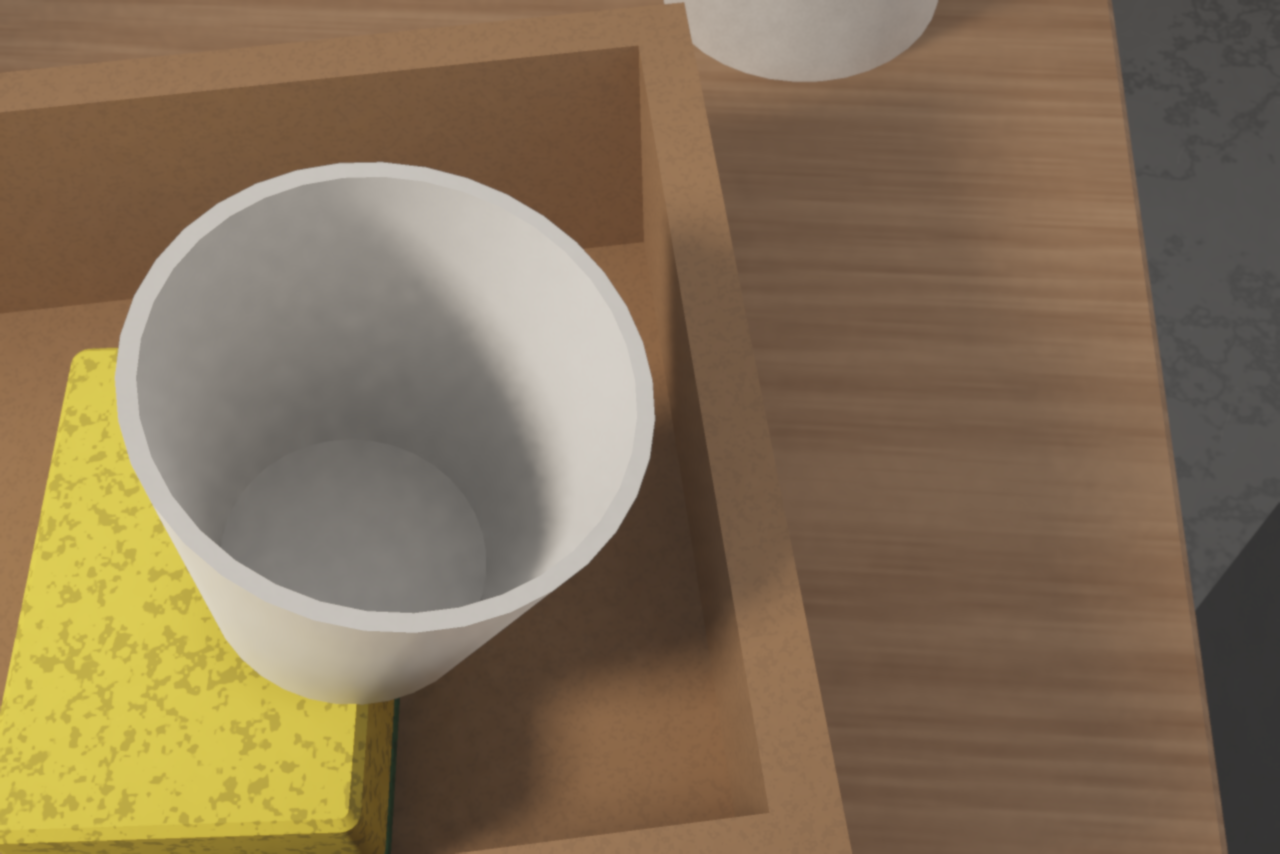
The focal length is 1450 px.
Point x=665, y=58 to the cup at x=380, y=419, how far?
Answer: 4.1 inches
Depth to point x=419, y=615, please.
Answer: 8.5 inches
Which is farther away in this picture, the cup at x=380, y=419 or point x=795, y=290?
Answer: point x=795, y=290
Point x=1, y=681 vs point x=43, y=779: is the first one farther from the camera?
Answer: yes
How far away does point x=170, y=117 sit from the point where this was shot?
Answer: 13.0 inches
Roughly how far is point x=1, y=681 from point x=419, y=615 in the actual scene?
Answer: 6.4 inches
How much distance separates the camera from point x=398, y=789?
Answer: 12.4 inches
